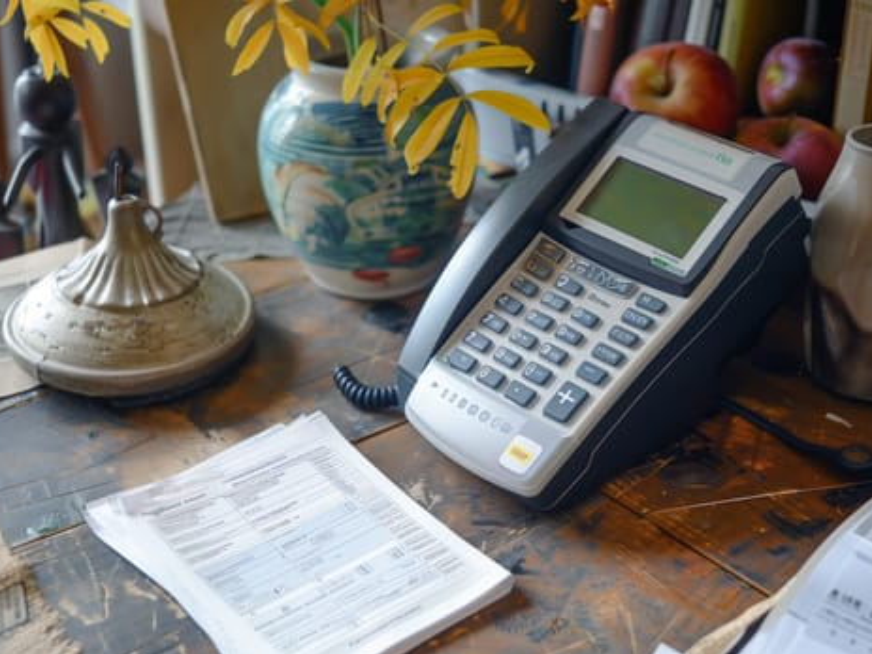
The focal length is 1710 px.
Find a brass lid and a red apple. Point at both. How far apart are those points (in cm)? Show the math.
Brass lid: pixel (130, 315), depth ≈ 98.1 cm
Red apple: pixel (678, 85), depth ≈ 108.7 cm
Offset in the image plane ≈ 35.9 cm
Depth offset = 108.7 - 98.1 = 10.6 cm
Total distance = sqrt(offset in the image plane^2 + depth offset^2) = sqrt(35.9^2 + 10.6^2) = 37.4 cm
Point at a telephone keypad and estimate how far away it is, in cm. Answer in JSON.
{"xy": [556, 332], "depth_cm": 93.2}
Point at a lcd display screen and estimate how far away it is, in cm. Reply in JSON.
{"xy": [650, 206], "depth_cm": 95.2}
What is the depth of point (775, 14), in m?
1.133
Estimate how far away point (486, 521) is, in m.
0.898
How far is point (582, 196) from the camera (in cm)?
97.4
